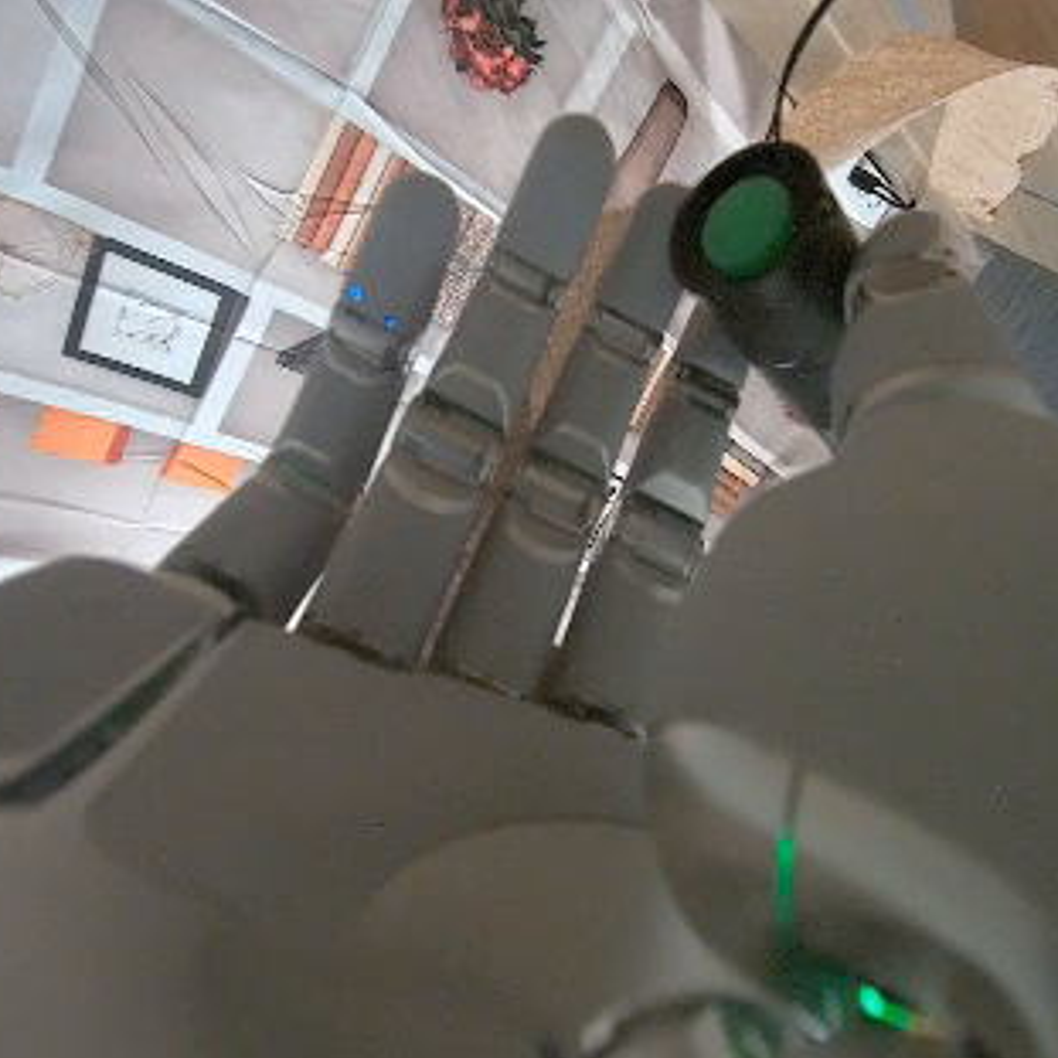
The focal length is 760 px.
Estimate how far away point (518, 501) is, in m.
0.123
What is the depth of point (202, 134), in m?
0.554
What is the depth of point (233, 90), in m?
0.547
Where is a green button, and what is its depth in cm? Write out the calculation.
Location: (746, 233)
Endpoints: (720, 198), (780, 258)
Apparent span = √((780 − 720)² + (258 − 198)²) = 85 px
Real span ≈ 1.4 cm
Depth = focal length × real span / apparent span = 760 × 1.4 / 85 = 12.5 cm
